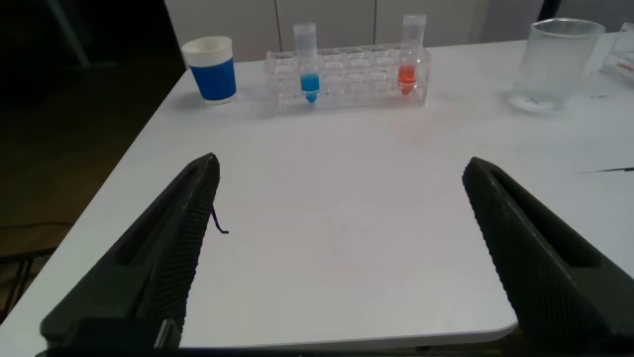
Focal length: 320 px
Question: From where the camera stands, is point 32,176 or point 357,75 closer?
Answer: point 357,75

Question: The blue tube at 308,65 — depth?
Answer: about 46.2 cm

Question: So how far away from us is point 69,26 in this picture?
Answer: about 292.0 cm

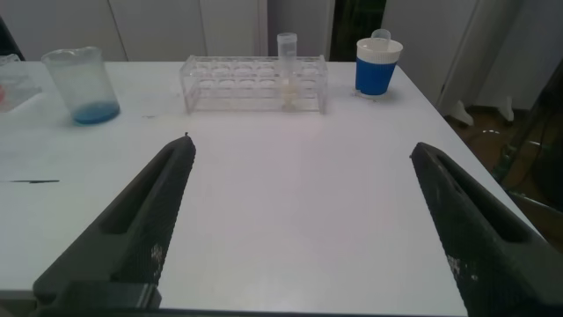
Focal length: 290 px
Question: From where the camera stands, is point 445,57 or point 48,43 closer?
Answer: point 48,43

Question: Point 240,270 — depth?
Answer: about 26.9 cm

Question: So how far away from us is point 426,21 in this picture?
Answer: about 139.8 cm

